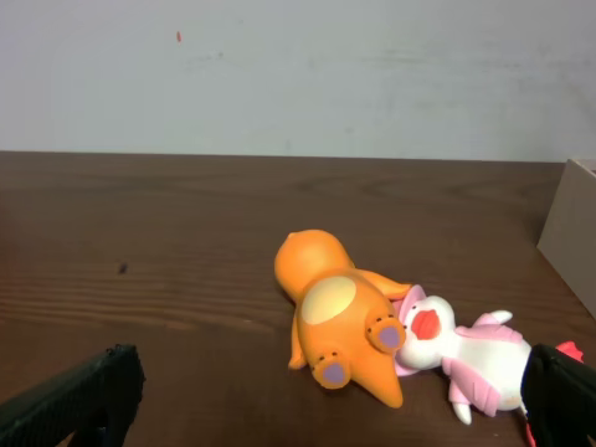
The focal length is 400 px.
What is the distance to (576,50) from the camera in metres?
0.50

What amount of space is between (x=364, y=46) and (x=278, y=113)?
0.15 m

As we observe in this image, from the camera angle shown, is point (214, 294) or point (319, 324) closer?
point (319, 324)

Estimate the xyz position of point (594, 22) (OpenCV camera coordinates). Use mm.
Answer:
(376, -255, 481)

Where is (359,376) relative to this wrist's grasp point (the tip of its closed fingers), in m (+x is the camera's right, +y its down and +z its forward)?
(0.033, 0.063, 0.156)

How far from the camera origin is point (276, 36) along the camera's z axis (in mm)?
528

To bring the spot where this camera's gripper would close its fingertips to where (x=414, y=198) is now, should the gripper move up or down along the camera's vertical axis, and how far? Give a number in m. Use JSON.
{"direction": "up", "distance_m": 0.066}

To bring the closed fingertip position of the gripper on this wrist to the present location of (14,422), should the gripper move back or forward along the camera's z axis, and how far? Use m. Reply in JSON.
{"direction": "back", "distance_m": 0.031}

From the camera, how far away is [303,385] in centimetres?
28.0

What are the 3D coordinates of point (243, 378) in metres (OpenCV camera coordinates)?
(-0.038, 0.109, 0.288)

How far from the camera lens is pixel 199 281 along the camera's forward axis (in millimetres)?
377

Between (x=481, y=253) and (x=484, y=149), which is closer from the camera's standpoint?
(x=481, y=253)

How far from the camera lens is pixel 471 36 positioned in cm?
50.5

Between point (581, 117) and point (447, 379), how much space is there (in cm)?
48.3

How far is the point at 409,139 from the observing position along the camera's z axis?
1.932 ft

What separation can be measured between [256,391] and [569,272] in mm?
296

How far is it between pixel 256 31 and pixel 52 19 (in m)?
0.26

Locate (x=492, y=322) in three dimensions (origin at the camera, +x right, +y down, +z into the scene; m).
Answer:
(0.133, 0.068, 0.267)

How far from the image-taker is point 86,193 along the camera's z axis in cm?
52.8

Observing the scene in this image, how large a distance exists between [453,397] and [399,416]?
0.123 feet

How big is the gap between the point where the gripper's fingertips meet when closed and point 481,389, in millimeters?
193

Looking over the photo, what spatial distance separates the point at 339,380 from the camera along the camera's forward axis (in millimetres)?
241

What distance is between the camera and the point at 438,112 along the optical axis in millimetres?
563

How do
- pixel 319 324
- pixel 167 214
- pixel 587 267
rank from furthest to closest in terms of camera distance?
pixel 167 214 → pixel 587 267 → pixel 319 324

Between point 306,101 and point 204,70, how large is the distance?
0.474 ft

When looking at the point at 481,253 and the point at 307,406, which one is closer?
the point at 307,406

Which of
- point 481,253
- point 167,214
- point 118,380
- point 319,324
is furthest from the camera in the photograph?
point 167,214
